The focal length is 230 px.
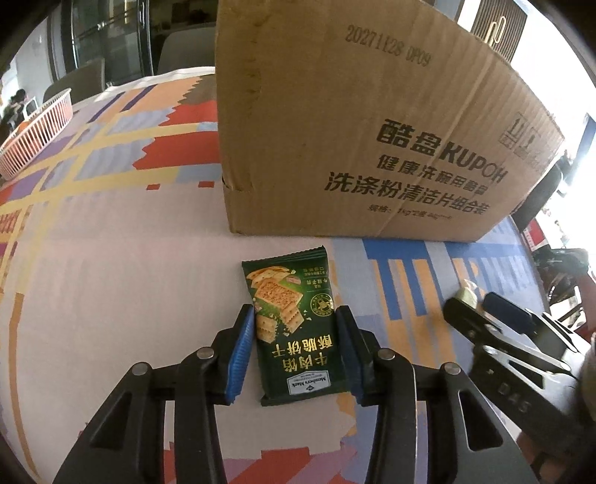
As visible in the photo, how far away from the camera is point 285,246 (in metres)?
0.150

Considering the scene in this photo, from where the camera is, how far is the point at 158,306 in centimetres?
11.8

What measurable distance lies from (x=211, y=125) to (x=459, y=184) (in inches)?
9.76

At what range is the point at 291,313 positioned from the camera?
0.366 ft

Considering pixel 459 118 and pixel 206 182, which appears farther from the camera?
pixel 206 182

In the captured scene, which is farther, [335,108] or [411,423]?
[335,108]

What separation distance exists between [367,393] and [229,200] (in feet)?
0.359

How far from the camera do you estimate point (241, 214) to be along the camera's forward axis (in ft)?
0.416

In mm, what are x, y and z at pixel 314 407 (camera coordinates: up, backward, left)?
(-83, -103, -11)

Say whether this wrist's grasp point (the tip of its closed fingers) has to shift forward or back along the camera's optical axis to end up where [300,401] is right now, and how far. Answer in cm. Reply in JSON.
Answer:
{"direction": "back", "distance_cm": 2.6}

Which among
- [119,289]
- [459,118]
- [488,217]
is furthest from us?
[488,217]

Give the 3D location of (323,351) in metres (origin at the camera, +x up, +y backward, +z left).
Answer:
(-0.048, -0.104, -0.014)

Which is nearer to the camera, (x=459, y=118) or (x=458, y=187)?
(x=459, y=118)

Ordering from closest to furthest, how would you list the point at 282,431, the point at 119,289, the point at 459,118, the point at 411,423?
the point at 411,423 < the point at 459,118 < the point at 282,431 < the point at 119,289

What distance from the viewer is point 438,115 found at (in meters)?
0.070

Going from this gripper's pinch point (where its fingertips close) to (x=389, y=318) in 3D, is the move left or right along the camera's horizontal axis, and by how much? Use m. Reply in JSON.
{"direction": "right", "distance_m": 0.061}

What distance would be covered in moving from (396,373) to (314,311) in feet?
0.184

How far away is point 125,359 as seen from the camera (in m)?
0.097

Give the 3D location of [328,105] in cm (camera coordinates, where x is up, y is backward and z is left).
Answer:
(5.5, -7.2, -1.2)

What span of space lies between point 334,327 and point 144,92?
19.70 inches

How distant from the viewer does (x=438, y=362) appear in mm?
122

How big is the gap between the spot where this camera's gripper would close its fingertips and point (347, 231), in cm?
6.4

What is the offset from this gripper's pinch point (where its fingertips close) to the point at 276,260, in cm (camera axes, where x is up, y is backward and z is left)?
(3.1, 0.0, 1.0)

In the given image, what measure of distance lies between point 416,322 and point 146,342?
0.173 meters

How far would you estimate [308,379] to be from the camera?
9.9 cm

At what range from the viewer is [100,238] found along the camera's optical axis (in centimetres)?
13.2
